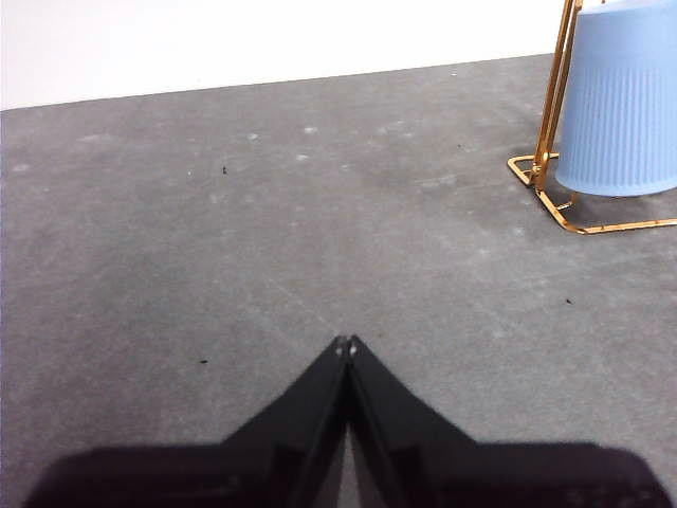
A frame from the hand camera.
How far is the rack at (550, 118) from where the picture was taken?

37.6 cm.

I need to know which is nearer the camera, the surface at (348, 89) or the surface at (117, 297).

The surface at (117, 297).

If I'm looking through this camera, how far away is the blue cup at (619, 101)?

28.6 cm.

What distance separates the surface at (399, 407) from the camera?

9.0 cm.

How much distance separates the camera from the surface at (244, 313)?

30.0 cm.

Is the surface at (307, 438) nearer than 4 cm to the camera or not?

No.

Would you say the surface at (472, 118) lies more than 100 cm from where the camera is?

No.

